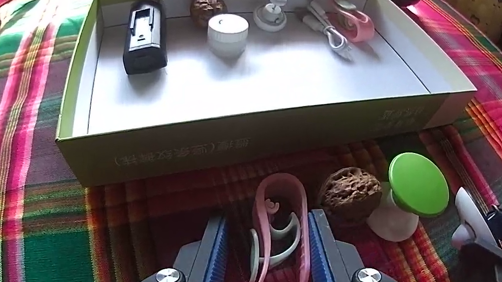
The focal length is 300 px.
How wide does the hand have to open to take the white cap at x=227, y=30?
2.6cm
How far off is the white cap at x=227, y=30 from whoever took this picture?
18.3cm
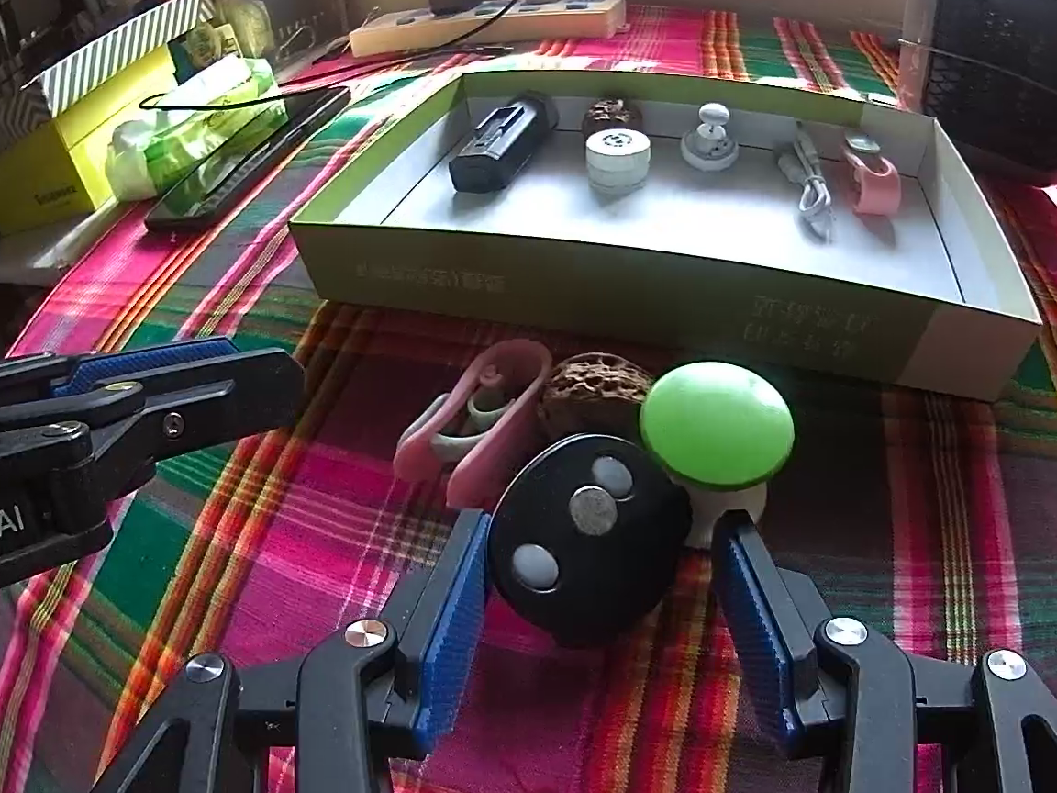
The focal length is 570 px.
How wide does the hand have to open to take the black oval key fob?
4.2cm
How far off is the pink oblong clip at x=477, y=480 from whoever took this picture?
13.0cm
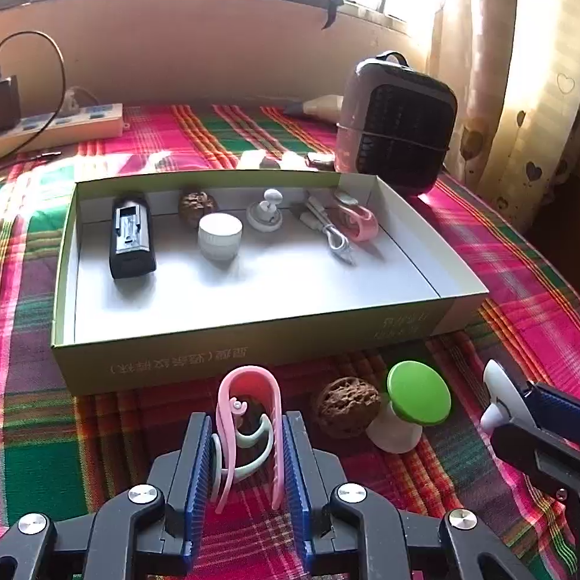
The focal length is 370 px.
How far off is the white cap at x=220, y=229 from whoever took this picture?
21.8cm
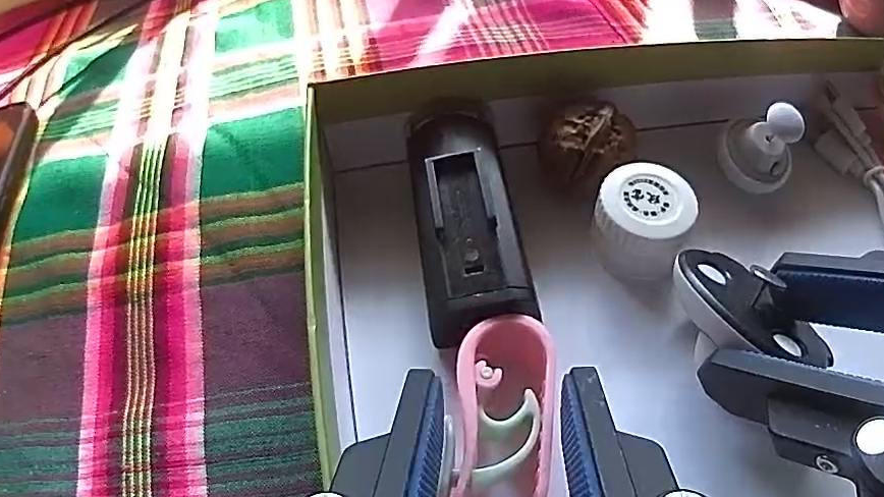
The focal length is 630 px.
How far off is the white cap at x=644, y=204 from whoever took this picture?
15.9cm
